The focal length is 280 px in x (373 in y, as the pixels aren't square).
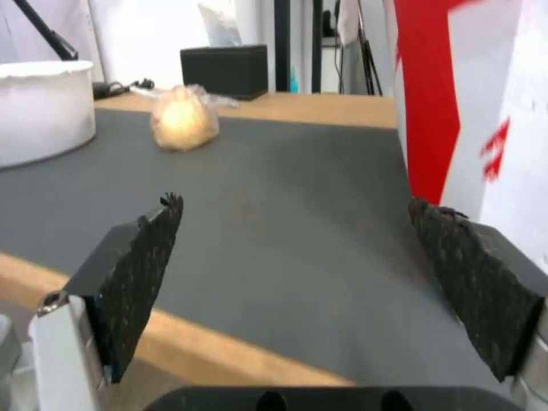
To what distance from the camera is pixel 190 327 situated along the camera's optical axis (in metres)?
0.194

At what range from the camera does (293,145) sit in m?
0.453

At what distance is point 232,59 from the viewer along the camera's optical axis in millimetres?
688

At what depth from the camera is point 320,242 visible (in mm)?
257

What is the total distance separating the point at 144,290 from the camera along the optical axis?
0.095m

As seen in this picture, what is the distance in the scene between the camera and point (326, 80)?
6.130 ft

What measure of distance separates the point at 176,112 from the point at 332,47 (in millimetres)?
1588

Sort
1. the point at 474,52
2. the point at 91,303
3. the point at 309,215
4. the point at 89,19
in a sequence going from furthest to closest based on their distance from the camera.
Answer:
the point at 89,19 → the point at 309,215 → the point at 474,52 → the point at 91,303

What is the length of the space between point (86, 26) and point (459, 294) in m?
1.164

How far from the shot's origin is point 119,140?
0.515 m

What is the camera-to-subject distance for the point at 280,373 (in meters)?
0.167

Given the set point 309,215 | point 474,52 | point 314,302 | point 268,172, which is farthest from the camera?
point 268,172

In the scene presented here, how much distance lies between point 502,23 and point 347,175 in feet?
0.743

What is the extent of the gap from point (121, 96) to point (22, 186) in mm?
529

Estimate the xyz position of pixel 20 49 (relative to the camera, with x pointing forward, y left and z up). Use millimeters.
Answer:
(1045, 962, 441)

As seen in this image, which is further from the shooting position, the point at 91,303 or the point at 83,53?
the point at 83,53

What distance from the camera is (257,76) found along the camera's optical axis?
28.28 inches

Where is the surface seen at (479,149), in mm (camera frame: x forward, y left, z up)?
(158, -118, 24)

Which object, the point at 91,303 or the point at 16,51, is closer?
the point at 91,303

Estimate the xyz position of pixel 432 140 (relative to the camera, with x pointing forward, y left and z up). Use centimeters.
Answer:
(19.3, -11.1, 3.4)

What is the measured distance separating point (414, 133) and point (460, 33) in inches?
2.46

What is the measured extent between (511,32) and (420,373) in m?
0.143

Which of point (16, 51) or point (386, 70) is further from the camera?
point (386, 70)
